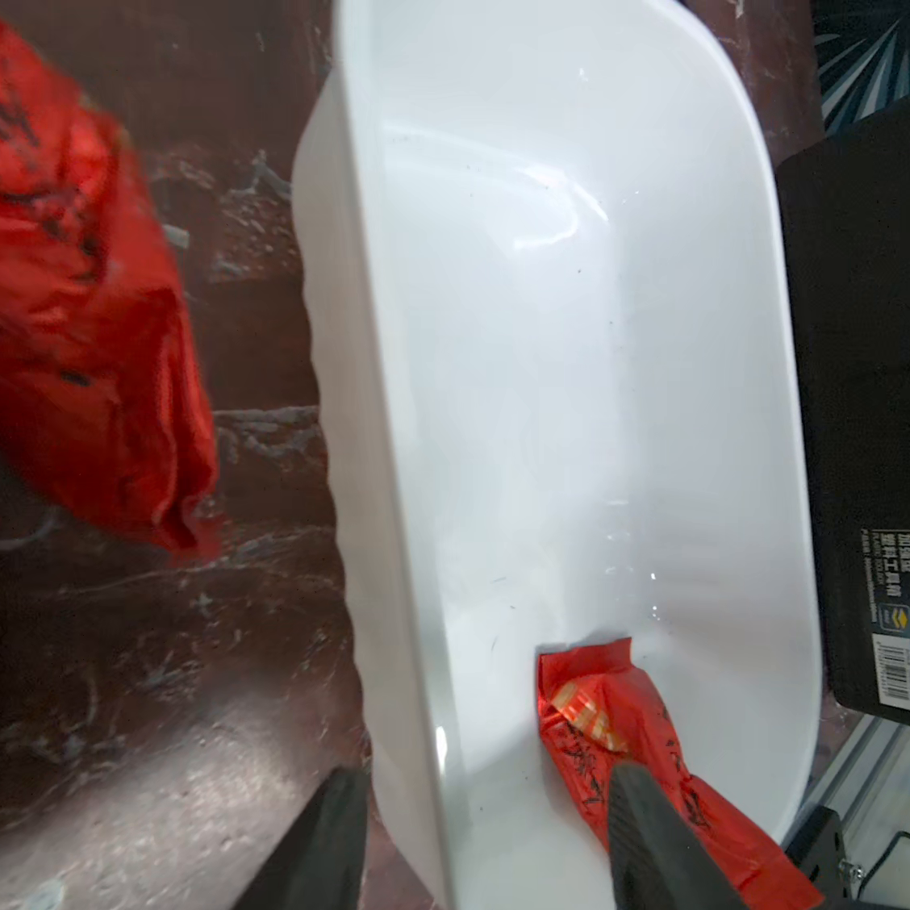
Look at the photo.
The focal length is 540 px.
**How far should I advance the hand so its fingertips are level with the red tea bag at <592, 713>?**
7.7 centimetres

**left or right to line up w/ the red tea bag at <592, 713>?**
right

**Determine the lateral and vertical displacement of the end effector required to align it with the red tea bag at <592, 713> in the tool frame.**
right by 3.9 centimetres, then down by 6.9 centimetres

